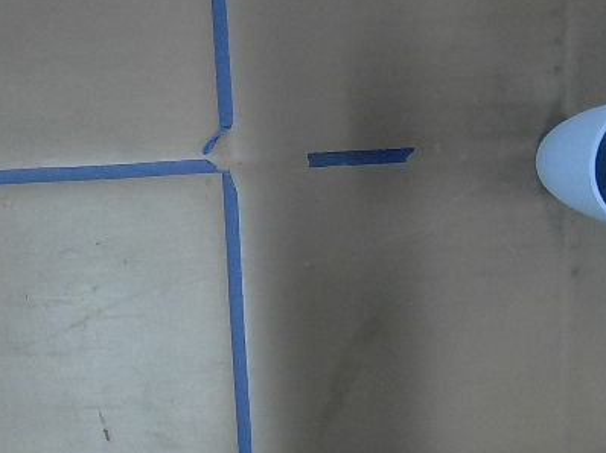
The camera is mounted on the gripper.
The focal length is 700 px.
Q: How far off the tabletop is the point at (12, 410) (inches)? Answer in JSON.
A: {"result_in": 0.0}
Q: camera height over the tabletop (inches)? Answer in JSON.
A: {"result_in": 19.6}
